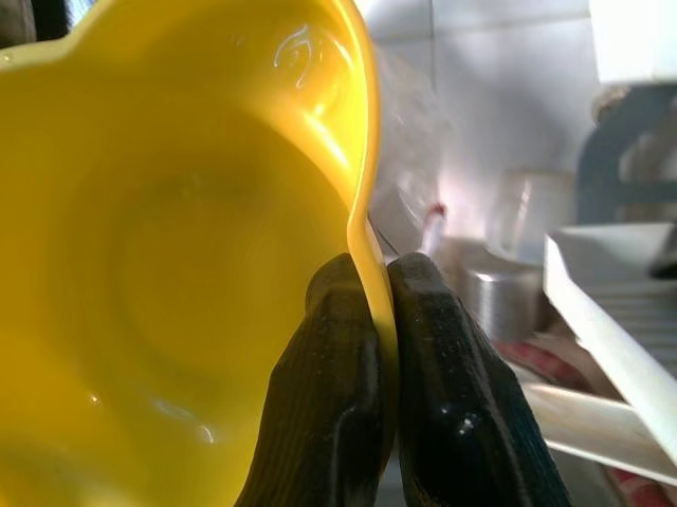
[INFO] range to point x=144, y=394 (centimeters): 13.4
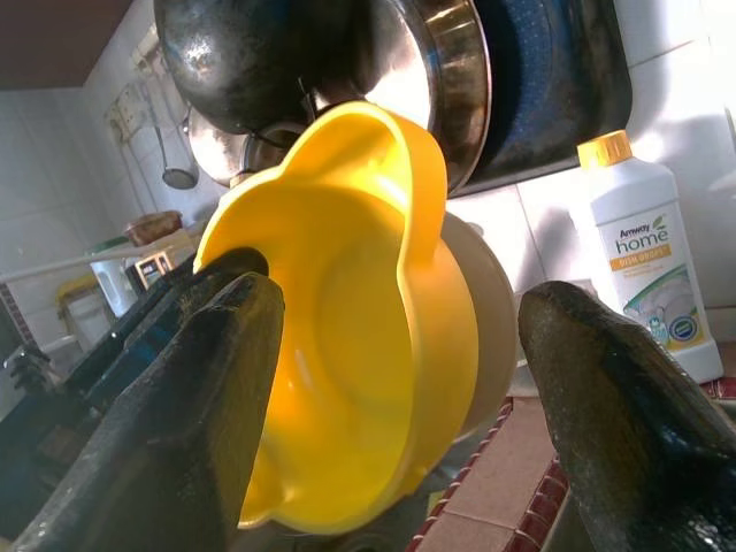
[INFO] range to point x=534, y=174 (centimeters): 49.9
